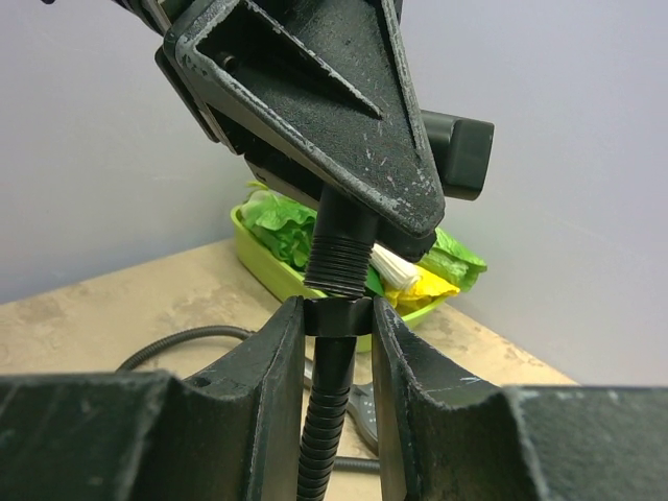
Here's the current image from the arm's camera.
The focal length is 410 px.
Prompt: Depth of the spot at <623, 175> from the viewer?
Response: 59.9 centimetres or so.

Prompt: Which would the camera see as farther away: the spot at <652, 150> or the spot at <247, 179>?
Response: Farther: the spot at <247, 179>

Prompt: In this picture, how far from the camera is the spot at <133, 288>?
Response: 56.8 centimetres or so.

